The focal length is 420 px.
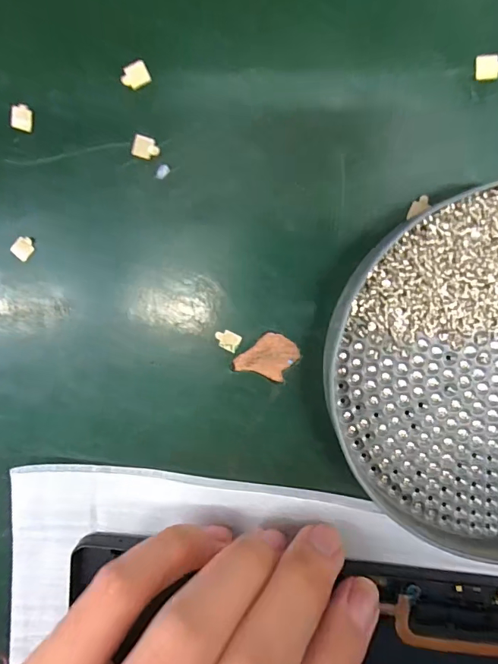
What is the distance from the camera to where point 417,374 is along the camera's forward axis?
135 mm

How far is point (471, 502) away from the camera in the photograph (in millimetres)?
141

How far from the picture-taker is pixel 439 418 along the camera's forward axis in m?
0.136

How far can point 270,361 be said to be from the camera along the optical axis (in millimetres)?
147

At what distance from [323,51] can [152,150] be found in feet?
0.198

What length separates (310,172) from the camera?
0.445 ft

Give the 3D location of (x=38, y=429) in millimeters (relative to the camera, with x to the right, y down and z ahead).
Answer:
(-75, 35, 150)

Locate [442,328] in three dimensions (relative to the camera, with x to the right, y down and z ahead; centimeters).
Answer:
(6.0, -0.1, 13.2)

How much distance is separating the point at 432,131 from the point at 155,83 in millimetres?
89

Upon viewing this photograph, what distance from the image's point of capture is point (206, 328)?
5.67 inches

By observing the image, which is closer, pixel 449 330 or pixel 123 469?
pixel 449 330

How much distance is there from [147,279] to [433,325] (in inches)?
3.67

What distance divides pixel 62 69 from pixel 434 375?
155mm

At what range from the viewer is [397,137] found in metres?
0.134

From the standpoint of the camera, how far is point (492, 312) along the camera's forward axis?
130 mm

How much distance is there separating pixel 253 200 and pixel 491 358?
90 millimetres

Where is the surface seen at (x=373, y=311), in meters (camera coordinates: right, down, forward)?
(0.039, -0.006, 0.132)

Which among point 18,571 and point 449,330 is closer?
point 449,330

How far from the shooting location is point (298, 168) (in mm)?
135

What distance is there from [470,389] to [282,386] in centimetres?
6.0
